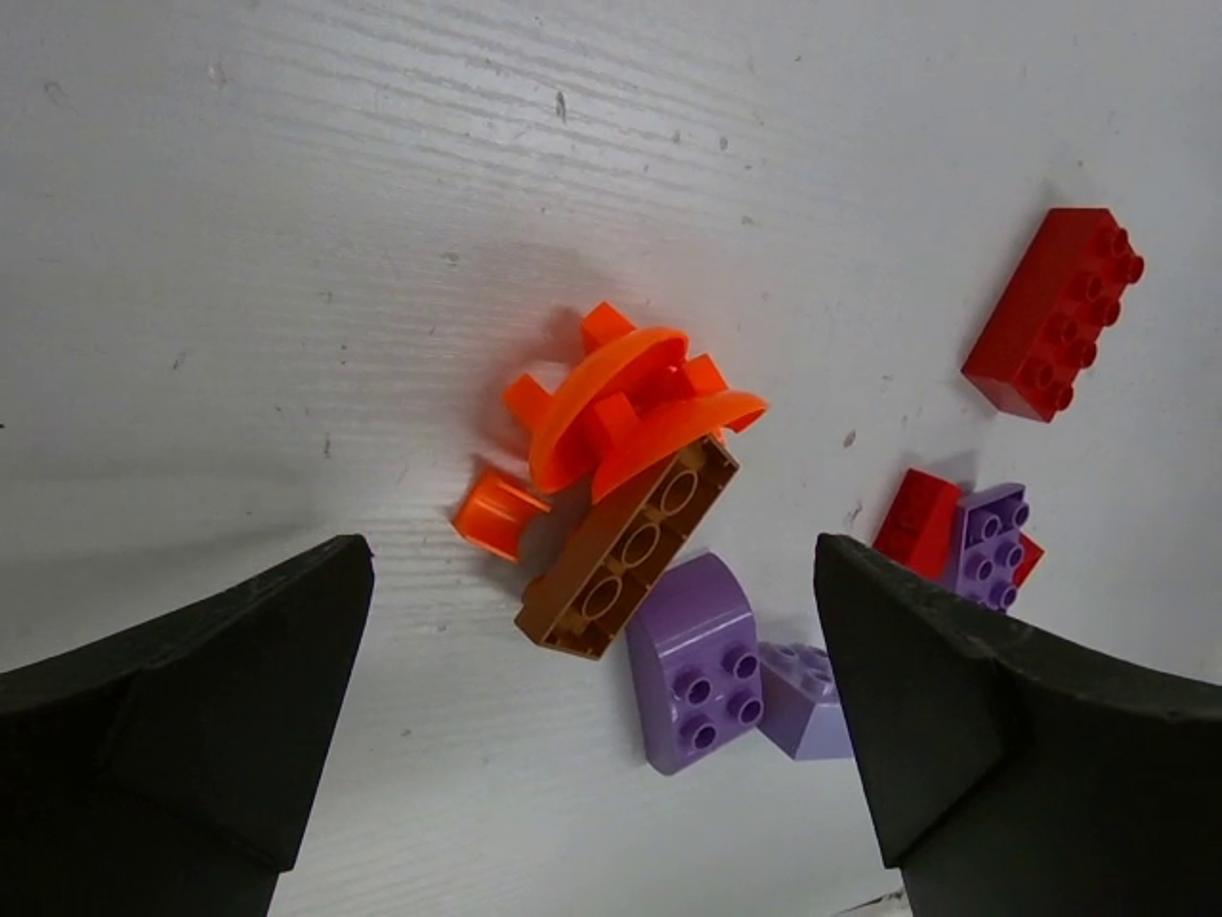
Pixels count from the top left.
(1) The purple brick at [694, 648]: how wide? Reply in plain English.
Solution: I'd put it at 3.5 cm.
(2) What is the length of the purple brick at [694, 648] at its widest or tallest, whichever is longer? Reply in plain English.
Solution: It's about 5.2 cm long.
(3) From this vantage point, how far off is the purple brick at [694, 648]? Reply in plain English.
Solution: Depth: 20.1 cm.
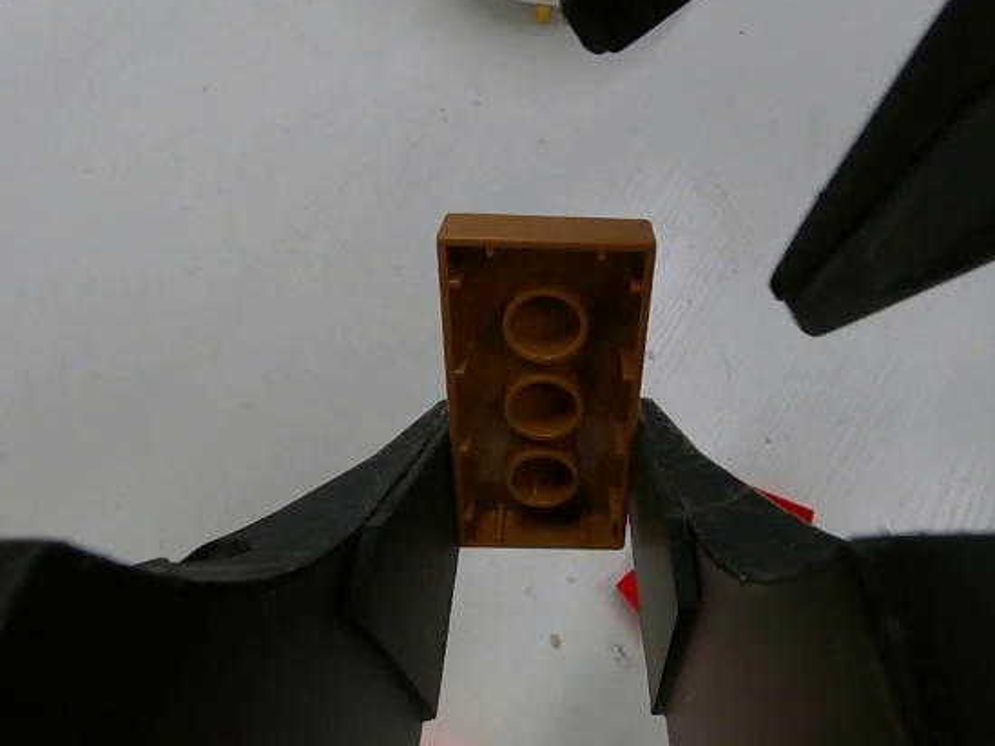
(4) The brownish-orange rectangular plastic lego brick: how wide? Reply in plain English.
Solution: I'd put it at 3.1 cm.
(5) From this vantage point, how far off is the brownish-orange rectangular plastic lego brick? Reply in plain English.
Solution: Depth: 11.0 cm.
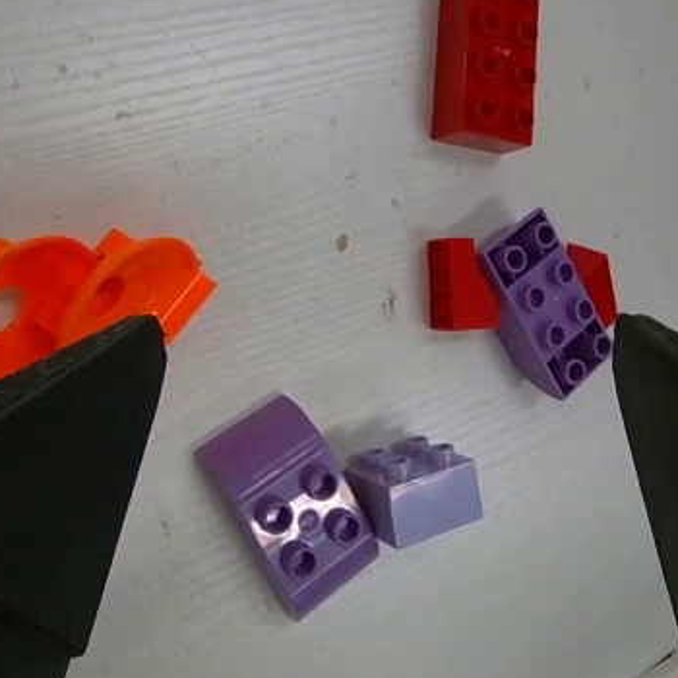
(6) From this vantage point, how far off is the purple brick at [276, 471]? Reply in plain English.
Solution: Depth: 21.9 cm.
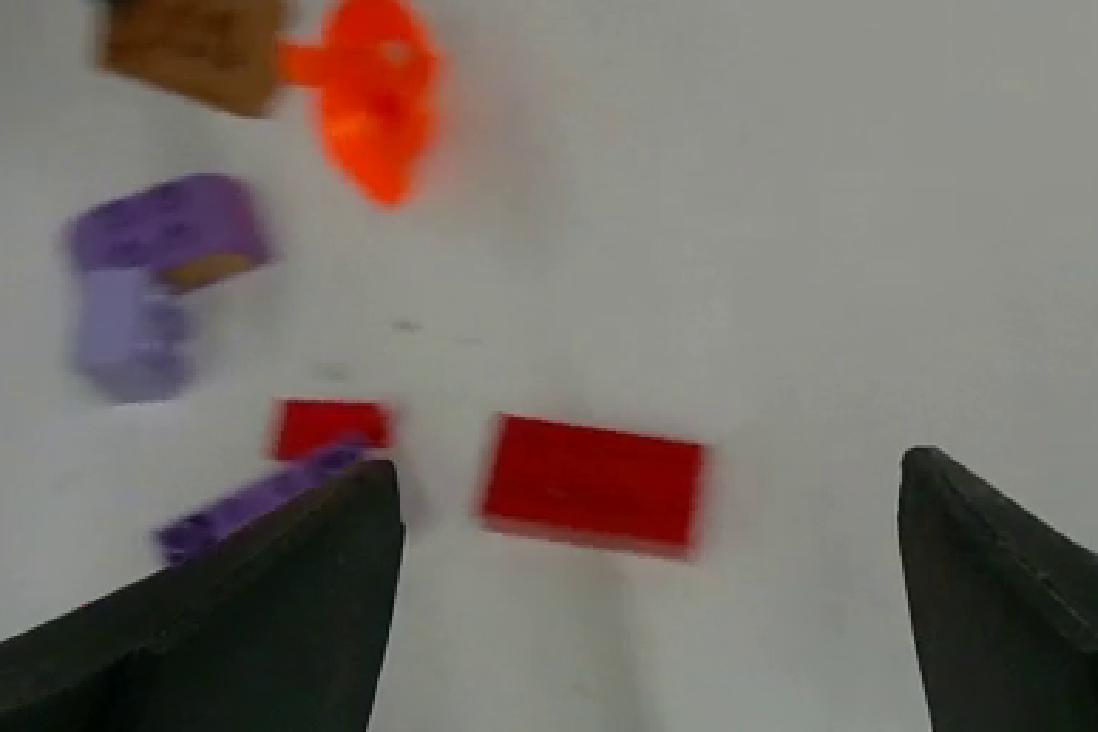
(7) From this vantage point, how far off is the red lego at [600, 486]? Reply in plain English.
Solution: Depth: 32.3 cm.
